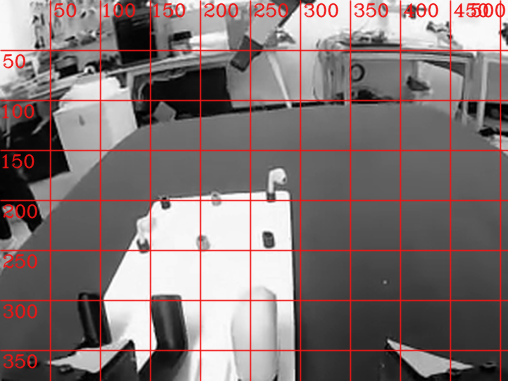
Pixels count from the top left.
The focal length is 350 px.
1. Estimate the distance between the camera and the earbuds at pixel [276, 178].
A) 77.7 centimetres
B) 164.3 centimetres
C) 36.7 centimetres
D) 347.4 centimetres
C) 36.7 centimetres
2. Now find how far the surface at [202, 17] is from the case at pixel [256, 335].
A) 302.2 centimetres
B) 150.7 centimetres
A) 302.2 centimetres
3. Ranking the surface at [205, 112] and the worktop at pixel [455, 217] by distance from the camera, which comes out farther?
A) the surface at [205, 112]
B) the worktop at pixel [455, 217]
A) the surface at [205, 112]
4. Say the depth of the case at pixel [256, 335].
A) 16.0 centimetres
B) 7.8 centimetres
A) 16.0 centimetres
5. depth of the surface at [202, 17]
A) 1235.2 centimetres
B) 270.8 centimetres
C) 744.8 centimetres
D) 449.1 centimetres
B) 270.8 centimetres
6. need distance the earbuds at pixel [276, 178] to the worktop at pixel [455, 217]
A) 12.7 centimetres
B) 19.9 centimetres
B) 19.9 centimetres
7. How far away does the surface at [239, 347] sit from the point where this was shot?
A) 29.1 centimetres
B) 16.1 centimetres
B) 16.1 centimetres
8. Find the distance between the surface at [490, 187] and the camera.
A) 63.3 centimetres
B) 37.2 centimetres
B) 37.2 centimetres
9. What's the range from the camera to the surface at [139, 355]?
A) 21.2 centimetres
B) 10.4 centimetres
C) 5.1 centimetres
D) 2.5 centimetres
A) 21.2 centimetres
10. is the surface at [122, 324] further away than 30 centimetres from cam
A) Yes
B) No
B) No
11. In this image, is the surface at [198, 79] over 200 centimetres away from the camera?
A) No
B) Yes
B) Yes
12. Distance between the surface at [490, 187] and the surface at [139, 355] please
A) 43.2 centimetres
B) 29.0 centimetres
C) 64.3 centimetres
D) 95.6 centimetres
A) 43.2 centimetres
